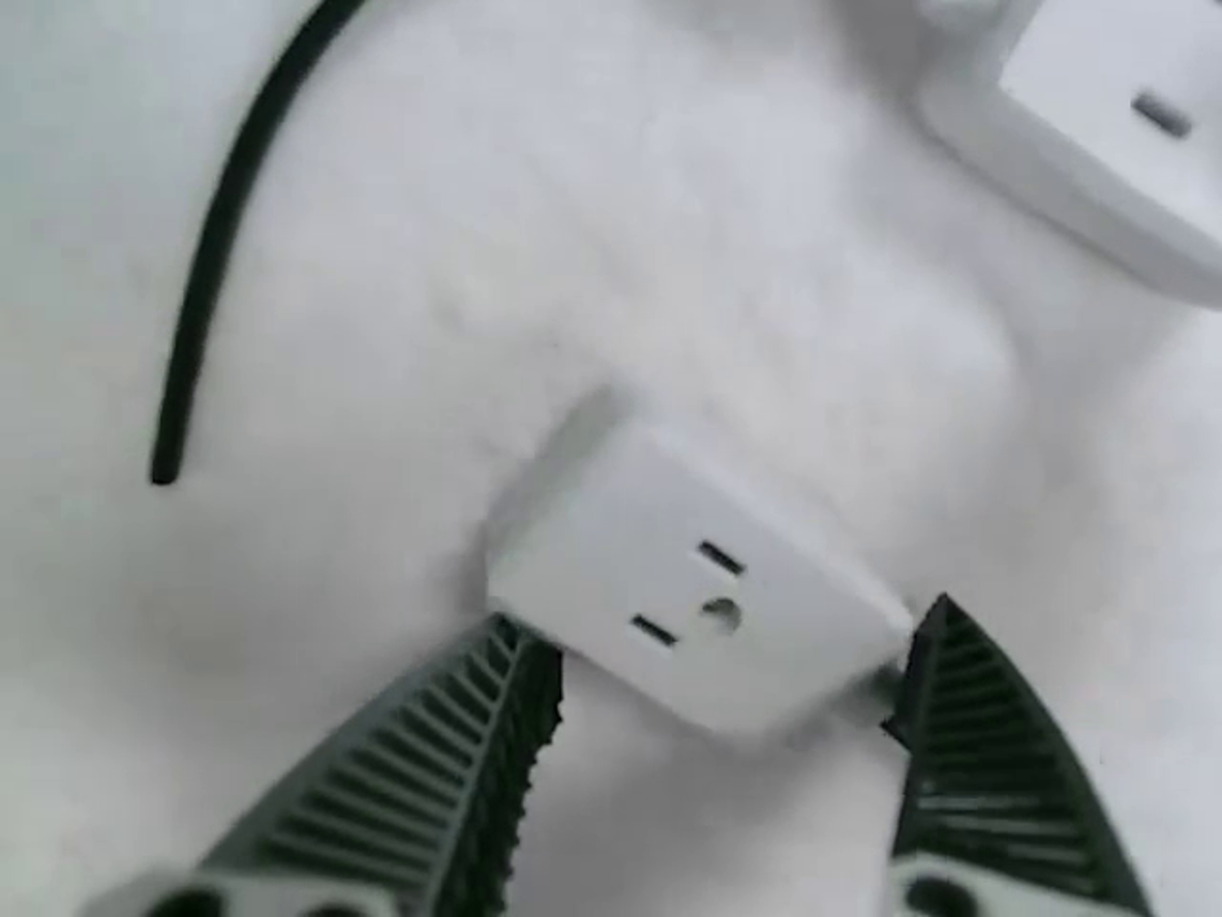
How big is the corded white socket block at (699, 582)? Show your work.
True size ≈ 5.0 cm
Edges: (521, 479), (860, 675)
Apparent size = √((860 - 521)² + (675 - 479)²) = 392 px
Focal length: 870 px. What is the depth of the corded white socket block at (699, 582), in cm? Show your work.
Distance = focal length × true size / apparent size = 870 × 5.0 / 392 = 11.1 cm
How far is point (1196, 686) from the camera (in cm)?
12.0
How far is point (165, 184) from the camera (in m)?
0.095
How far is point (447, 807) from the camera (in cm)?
9.0
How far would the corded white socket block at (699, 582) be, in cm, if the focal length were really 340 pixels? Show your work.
Distance = focal length × true size / apparent size = 340 × 5.0 / 392 = 4.3 cm
